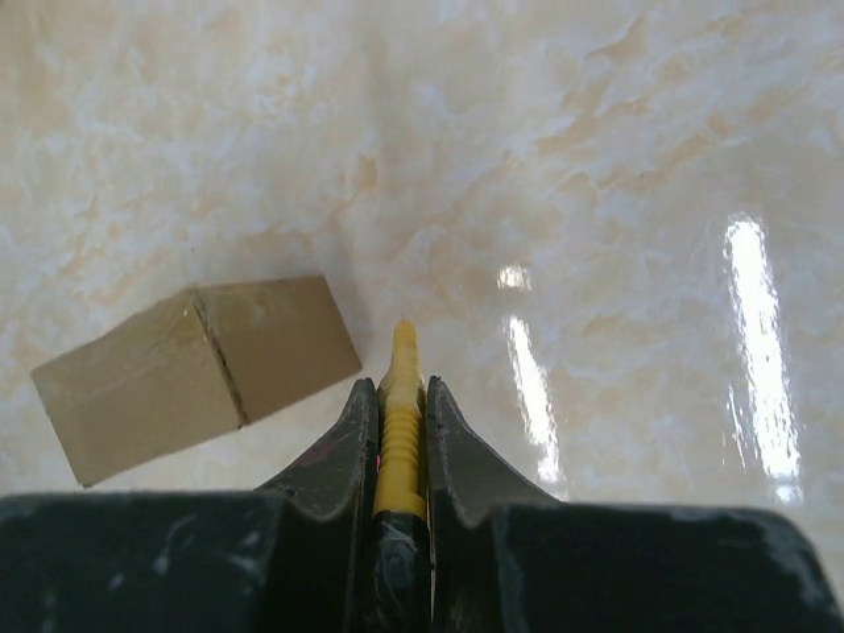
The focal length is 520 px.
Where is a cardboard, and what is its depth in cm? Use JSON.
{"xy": [203, 363], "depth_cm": 20.7}
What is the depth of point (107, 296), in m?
0.363
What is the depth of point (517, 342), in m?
0.267
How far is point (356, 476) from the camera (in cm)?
8.3
